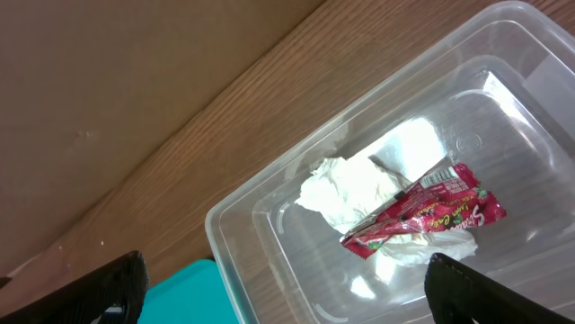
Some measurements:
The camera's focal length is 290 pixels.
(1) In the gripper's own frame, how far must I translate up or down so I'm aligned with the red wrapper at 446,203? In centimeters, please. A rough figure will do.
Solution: 7 centimeters down.
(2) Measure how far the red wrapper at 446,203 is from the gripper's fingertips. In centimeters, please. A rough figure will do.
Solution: Approximately 21 centimeters.
